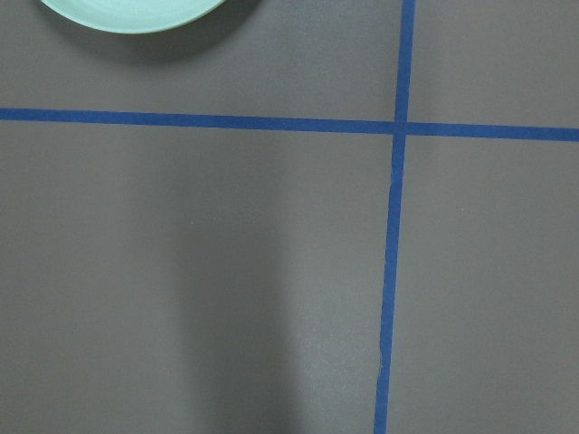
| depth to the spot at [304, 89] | 340 millimeters |
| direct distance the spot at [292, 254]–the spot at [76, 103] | 223 millimeters |
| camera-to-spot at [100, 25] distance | 319 millimeters |
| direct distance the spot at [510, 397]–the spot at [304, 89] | 310 millimeters |
